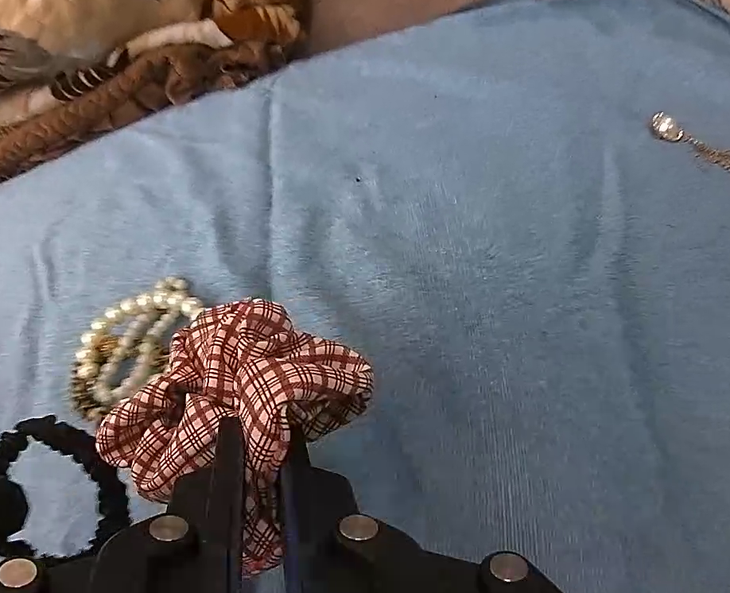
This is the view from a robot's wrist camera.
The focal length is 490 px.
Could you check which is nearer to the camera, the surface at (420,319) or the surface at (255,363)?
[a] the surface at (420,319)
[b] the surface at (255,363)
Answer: [b]
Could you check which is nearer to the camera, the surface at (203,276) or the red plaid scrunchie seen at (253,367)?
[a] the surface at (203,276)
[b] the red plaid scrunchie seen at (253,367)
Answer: [b]
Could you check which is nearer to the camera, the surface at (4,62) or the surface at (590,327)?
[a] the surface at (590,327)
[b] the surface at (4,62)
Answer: [a]
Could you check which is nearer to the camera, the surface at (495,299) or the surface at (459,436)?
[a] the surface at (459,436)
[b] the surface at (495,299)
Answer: [a]
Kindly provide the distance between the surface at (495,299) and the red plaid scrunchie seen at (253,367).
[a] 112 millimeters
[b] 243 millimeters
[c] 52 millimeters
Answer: [a]
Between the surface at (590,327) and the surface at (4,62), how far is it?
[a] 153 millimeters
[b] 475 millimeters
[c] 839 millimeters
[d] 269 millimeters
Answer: [b]
